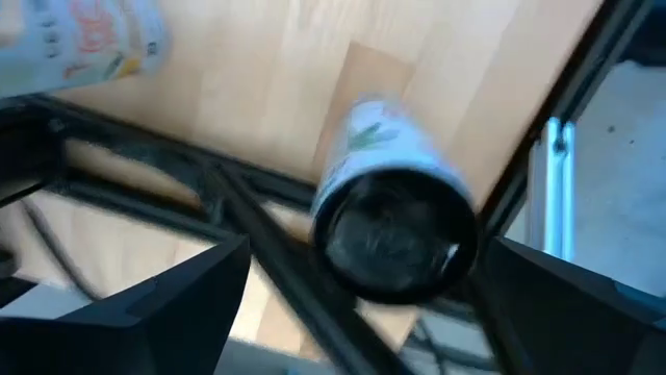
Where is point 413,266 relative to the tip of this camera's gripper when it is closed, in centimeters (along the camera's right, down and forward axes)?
(1.7, 0.7, 0.7)

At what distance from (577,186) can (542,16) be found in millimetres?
1120

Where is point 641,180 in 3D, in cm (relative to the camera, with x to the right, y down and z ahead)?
(99.6, -3.4, 108.6)

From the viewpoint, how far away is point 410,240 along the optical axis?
0.114 meters

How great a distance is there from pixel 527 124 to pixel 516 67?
0.139ft

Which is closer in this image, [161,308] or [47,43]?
[161,308]

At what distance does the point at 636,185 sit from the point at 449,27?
126.8cm

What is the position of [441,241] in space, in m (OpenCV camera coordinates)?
(0.035, 0.017, 0.112)

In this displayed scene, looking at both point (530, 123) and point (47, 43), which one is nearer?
point (47, 43)

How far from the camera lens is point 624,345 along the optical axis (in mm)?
61

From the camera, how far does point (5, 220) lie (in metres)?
0.302

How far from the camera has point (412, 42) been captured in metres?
0.224

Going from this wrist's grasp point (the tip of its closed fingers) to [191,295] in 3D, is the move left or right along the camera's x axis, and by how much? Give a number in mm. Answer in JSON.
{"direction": "left", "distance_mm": 41}

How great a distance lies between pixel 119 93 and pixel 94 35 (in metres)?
0.096

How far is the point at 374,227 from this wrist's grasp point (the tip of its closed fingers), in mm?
8

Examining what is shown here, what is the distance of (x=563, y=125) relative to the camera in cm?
23.5

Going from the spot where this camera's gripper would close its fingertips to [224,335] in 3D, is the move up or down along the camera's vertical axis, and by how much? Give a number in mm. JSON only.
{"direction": "down", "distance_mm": 19}

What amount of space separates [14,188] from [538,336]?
30.5 centimetres

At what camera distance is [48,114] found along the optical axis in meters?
0.235

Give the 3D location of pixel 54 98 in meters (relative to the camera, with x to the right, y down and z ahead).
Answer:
(-0.211, -0.069, 0.250)

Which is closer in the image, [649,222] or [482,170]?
[482,170]

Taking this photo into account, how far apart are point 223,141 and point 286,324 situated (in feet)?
0.611

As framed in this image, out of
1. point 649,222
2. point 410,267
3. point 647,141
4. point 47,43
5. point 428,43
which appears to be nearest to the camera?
point 410,267

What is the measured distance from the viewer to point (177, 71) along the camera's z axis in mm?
241

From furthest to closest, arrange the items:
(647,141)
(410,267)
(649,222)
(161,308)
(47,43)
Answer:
(649,222)
(647,141)
(47,43)
(410,267)
(161,308)

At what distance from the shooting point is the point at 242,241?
0.100m

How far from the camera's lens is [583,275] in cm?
7.5
